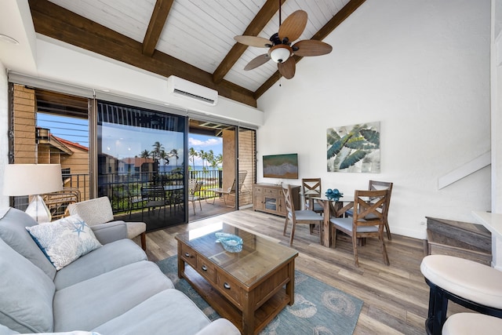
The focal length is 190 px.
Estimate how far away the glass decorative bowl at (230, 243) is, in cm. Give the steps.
Edges: (215, 241), (242, 246)
Physical size ~ 28.1 cm
Size in pixels = sqrt((242 - 215)**2 + (246 - 241)**2) = 27 px
Depth = focal length * physical size / size in pixels = 190 * 28.1 / 27 = 197.7 cm
